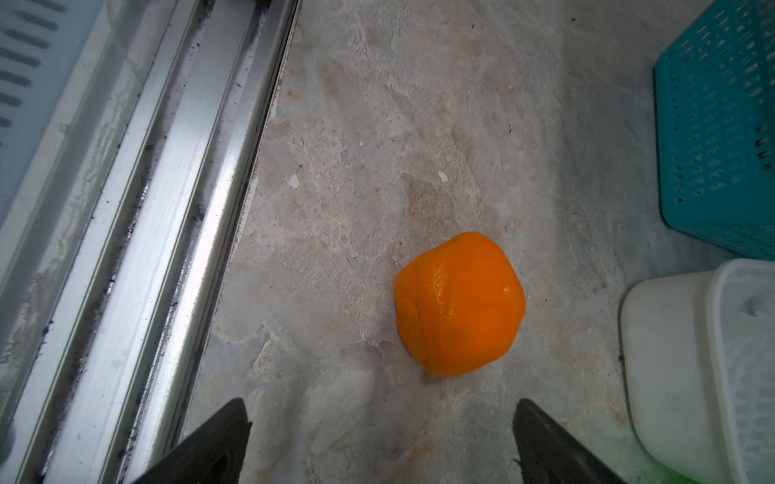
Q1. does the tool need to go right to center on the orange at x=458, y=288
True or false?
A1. True

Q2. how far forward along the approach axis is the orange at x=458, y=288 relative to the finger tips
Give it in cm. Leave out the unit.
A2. 5.6

